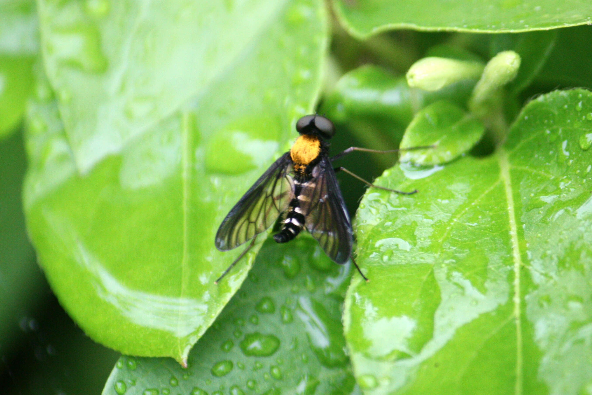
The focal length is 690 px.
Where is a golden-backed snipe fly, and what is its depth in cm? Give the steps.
Pixel: (299, 196)
Endpoints: (215, 282), (430, 147)
Size in pixels = √((430 - 215)² + (282 - 147)²) = 254 px
True size ≈ 2.1 cm
Depth = focal length × true size / size in pixels = 690 × 2.1 / 254 = 5.7 cm
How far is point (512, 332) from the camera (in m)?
0.044
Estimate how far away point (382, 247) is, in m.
0.049
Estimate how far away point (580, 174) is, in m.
0.047
